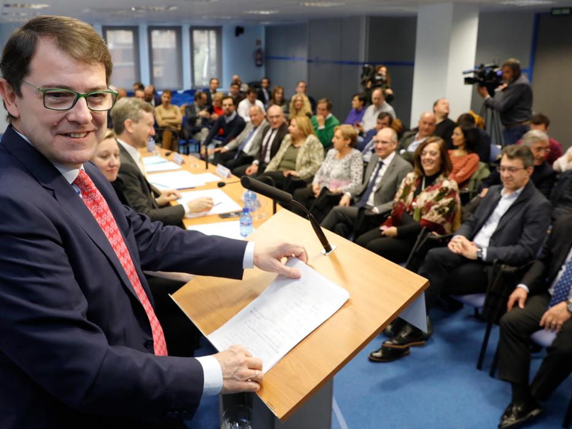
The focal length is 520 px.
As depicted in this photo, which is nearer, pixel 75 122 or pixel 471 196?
pixel 75 122

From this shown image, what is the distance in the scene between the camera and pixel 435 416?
278 centimetres

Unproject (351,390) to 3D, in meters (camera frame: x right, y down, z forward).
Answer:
(0.38, 1.02, 3.00)

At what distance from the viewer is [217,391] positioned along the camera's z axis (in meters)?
1.11

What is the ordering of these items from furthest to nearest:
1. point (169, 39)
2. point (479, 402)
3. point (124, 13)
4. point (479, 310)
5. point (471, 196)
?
1. point (169, 39)
2. point (124, 13)
3. point (471, 196)
4. point (479, 310)
5. point (479, 402)

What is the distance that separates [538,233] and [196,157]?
6370 mm

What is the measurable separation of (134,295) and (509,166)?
2867 mm

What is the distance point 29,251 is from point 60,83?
34cm

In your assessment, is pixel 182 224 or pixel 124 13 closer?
pixel 182 224

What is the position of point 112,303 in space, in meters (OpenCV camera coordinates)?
(-0.38, 0.19, 1.13)

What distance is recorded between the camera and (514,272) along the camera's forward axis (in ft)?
10.2

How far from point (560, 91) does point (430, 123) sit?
17.2 feet

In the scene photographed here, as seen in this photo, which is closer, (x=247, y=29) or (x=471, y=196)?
(x=471, y=196)

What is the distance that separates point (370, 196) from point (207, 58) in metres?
12.8

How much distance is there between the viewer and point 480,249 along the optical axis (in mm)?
3359

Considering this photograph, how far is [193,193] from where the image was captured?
4038 mm

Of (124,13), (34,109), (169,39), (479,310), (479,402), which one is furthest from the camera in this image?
(169,39)

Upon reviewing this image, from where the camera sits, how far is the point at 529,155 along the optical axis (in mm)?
3375

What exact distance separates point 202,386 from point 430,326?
9.22 feet

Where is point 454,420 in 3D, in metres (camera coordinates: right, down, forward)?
(0.88, 1.08, 2.74)

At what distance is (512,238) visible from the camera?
337 cm

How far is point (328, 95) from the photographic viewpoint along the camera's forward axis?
13233mm

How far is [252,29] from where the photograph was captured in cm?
1642
